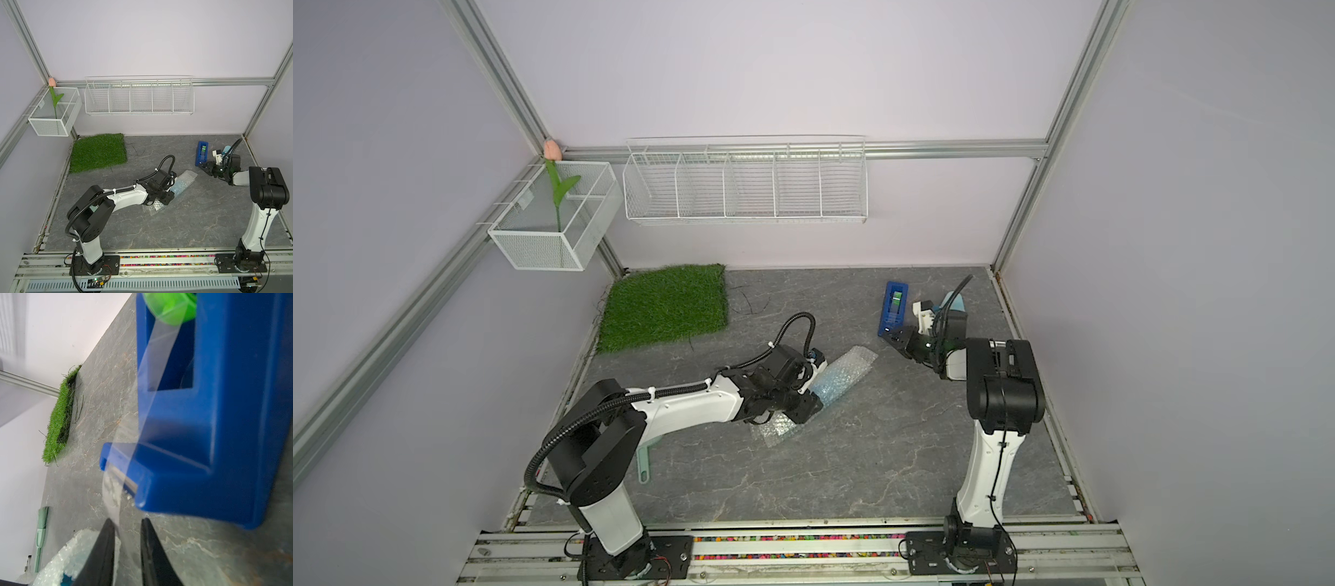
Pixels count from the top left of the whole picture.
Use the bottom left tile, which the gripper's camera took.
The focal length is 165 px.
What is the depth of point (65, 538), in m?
0.34
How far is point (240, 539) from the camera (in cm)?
8.2
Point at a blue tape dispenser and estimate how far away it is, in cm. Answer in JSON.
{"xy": [220, 419], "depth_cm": 5.2}
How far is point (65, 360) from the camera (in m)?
0.54
